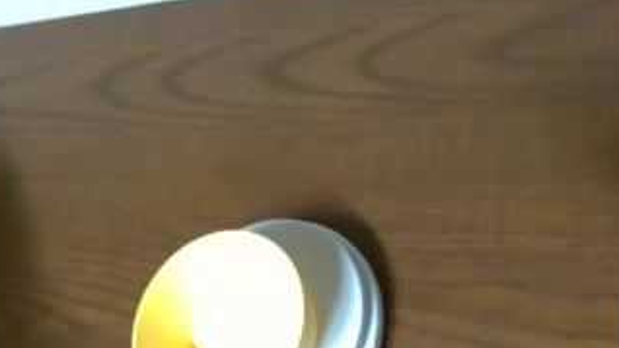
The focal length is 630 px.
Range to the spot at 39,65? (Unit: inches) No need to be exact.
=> About 29 in from the camera.
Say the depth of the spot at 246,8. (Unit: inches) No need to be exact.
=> About 25 in from the camera.
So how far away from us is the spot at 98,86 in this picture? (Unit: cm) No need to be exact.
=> About 67 cm.
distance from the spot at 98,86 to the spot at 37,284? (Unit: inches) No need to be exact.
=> Looks like 8 in.
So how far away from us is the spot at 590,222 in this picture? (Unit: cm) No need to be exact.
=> It's roughly 40 cm from the lens.
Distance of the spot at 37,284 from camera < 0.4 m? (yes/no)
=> no
